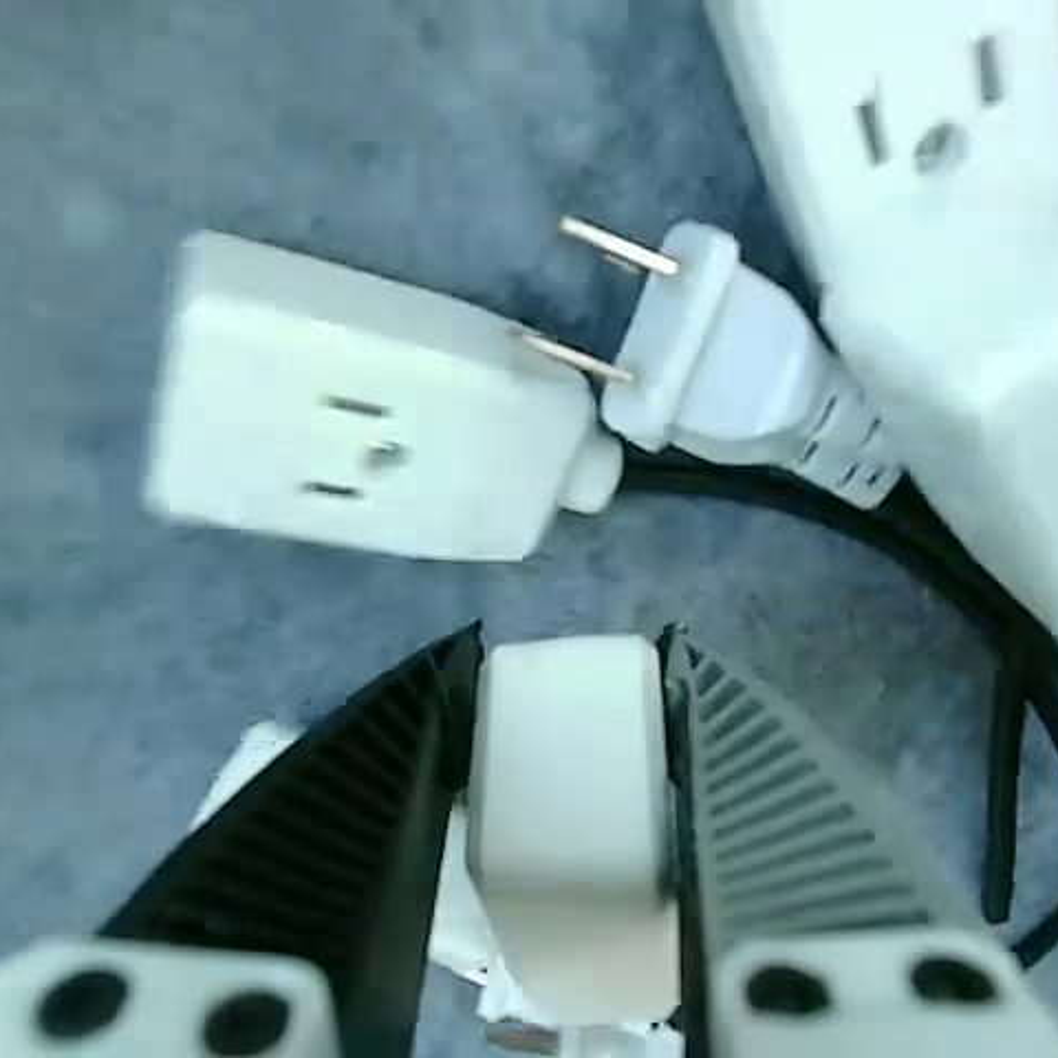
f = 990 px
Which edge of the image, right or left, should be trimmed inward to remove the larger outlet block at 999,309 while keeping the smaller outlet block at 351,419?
Right.
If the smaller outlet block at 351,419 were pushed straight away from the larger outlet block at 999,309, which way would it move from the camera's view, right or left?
Left.
